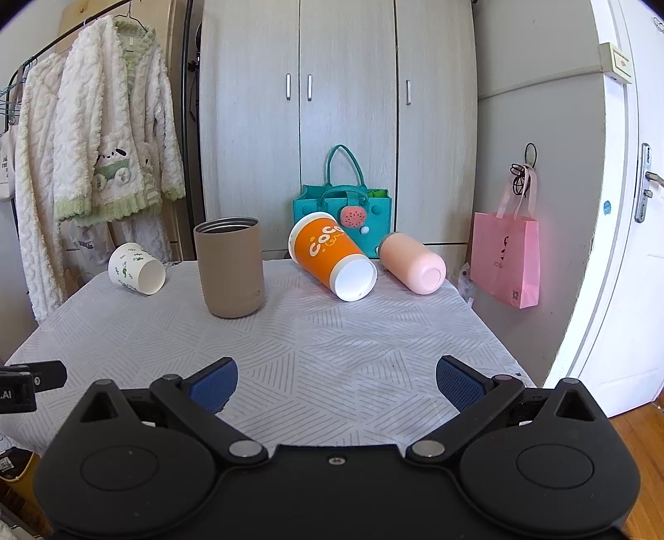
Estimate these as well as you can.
**If the pink cup at pixel (416, 265) and the tan tumbler swapped places, on which side of the tan tumbler would the pink cup at pixel (416, 265) then be in the image, right or left? Answer in JSON.**
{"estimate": "left"}

**Suppose the tan tumbler was accidentally set down in the pink cup at pixel (416, 265)'s spot. To return it, should it go right or left in this view? Answer in JSON.**
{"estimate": "left"}

**Cropping away the half of the image with the pink bag at pixel (506, 242), which half would be kept, right or left? Answer in JSON.**
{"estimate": "left"}

